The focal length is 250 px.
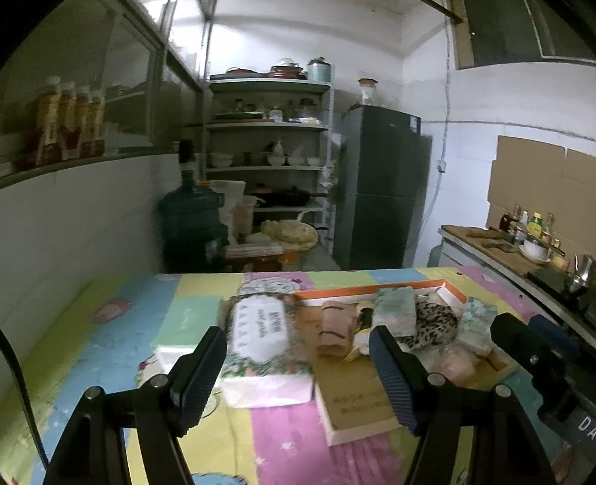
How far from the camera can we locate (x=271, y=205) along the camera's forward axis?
2.036 metres

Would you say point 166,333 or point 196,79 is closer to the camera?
point 166,333

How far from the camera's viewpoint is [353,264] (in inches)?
83.78

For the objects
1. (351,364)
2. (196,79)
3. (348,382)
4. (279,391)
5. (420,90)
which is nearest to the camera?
(279,391)

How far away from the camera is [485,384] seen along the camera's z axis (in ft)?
0.655

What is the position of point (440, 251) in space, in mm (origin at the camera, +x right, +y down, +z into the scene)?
(837, 38, 1294)

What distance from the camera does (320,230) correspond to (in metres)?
2.192

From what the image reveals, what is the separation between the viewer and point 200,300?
0.273 meters

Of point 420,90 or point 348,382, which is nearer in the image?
point 348,382

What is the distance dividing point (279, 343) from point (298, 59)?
2500mm

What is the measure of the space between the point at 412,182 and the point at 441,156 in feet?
1.199

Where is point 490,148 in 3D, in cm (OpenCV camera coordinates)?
(131.1, -68.6, 124.7)

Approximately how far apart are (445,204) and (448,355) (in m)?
1.947

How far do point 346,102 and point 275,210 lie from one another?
50.64 inches

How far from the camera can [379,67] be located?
203.8cm

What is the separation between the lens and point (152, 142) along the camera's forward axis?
99.9 cm

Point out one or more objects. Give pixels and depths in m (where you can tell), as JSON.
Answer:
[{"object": "water jug", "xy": [188, 223]}, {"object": "pink roll", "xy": [334, 329], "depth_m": 0.298}, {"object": "mint box", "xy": [188, 325], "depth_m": 0.229}, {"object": "stove", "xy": [549, 279]}, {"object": "leopard-print cloth", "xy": [432, 320], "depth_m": 0.263}, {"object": "dark fridge", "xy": [383, 186], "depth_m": 1.909}]

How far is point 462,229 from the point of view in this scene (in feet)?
3.729
